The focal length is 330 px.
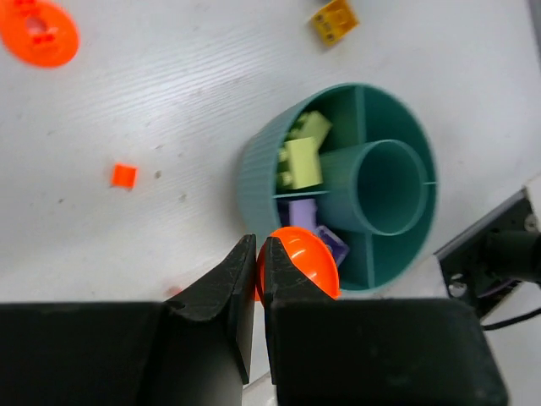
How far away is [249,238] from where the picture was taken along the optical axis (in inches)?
5.58

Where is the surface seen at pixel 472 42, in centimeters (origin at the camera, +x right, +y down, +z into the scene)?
(25.6, -21.2, 42.0)

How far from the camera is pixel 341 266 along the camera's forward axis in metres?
0.258

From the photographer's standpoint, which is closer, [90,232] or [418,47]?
[90,232]

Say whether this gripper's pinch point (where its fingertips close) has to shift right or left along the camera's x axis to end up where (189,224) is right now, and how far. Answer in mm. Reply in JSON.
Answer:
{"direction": "left", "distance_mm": 64}

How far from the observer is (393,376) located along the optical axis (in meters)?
0.029

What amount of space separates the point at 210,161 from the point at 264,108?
2.81 inches

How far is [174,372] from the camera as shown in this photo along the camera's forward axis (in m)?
0.044

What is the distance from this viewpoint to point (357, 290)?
0.767ft

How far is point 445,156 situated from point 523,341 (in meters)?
0.310

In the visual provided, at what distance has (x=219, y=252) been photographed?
0.944ft

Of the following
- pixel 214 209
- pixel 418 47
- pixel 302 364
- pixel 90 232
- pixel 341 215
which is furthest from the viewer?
pixel 418 47

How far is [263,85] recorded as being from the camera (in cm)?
30.1

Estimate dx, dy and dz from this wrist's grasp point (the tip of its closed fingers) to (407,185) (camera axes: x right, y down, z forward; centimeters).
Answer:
(10.1, -3.2, 8.3)

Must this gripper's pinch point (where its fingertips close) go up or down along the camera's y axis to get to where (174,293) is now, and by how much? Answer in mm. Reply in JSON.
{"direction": "down", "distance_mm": 54}

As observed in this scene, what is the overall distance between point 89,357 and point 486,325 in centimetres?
53.4

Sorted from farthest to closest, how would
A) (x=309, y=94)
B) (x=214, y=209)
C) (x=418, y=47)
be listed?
(x=418, y=47)
(x=309, y=94)
(x=214, y=209)

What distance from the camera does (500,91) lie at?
447 millimetres

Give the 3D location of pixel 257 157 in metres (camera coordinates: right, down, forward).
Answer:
(-0.011, -0.035, 0.230)

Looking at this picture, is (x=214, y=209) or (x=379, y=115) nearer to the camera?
(x=379, y=115)

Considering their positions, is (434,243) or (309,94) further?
(434,243)

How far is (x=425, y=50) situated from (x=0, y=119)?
0.419 meters

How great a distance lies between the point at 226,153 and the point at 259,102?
0.057 metres

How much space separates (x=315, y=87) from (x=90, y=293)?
267mm

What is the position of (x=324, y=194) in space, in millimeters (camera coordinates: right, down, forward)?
(35, -9, 226)

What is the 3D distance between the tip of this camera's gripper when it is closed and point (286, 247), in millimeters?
13

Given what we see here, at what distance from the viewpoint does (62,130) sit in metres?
0.237
